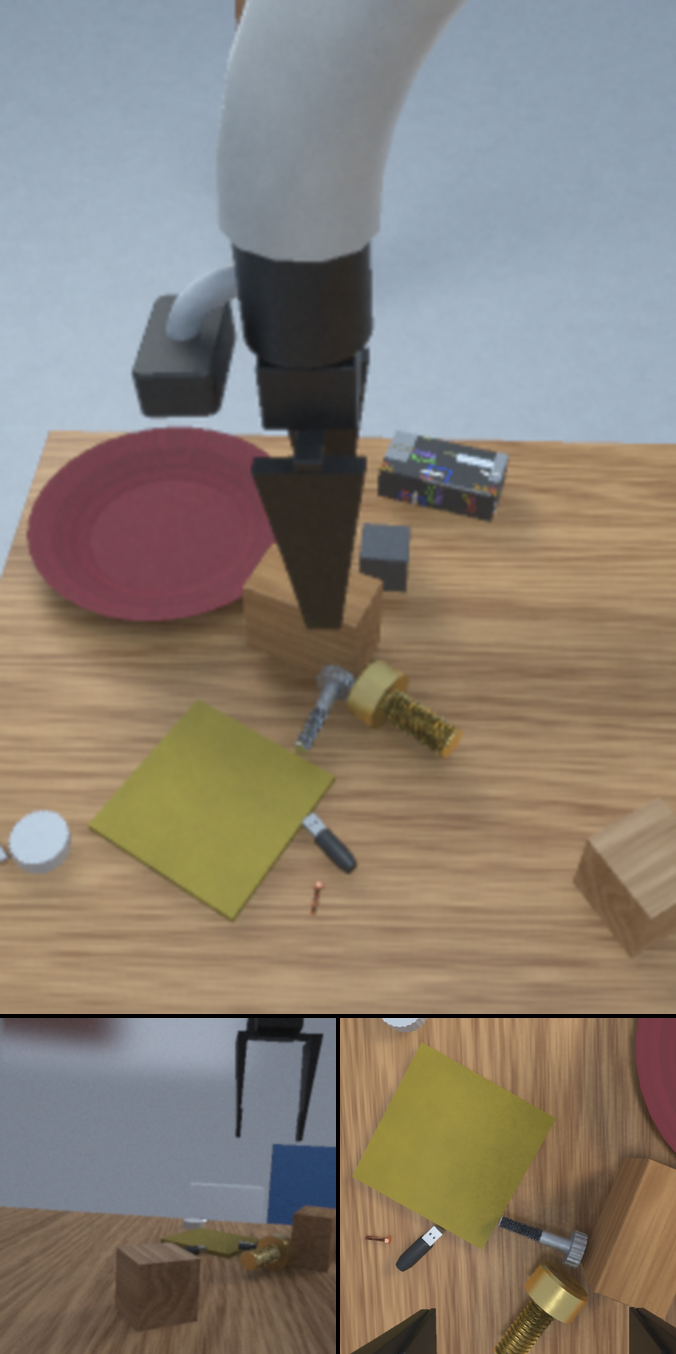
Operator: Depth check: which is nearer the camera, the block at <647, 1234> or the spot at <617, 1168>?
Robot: the block at <647, 1234>
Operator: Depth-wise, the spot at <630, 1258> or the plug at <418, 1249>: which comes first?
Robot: the spot at <630, 1258>
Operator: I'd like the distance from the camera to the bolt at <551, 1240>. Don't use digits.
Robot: twenty-five centimetres
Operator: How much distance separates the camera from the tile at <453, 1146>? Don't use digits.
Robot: twenty-six centimetres
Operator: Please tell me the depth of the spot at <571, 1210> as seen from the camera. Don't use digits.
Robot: twenty-seven centimetres
